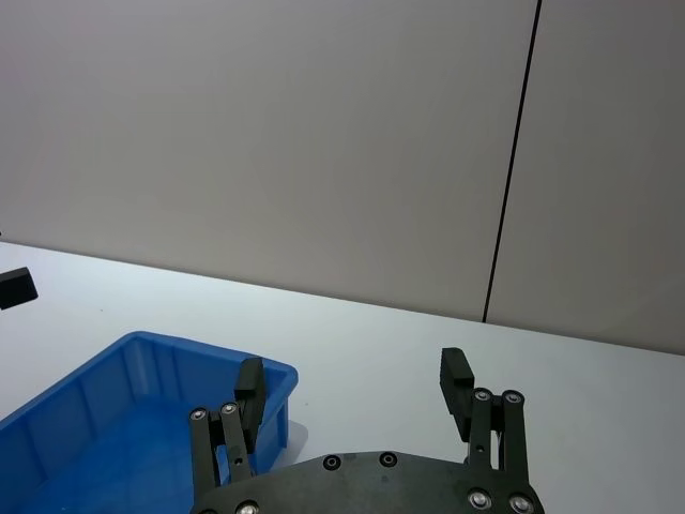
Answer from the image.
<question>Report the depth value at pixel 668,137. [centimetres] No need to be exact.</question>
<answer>43</answer>
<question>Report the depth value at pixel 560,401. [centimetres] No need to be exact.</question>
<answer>43</answer>
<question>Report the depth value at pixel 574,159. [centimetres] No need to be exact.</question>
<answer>47</answer>
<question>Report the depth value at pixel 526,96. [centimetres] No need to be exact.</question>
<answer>46</answer>
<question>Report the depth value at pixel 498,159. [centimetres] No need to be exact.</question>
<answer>49</answer>
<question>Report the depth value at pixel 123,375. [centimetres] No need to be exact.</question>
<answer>39</answer>
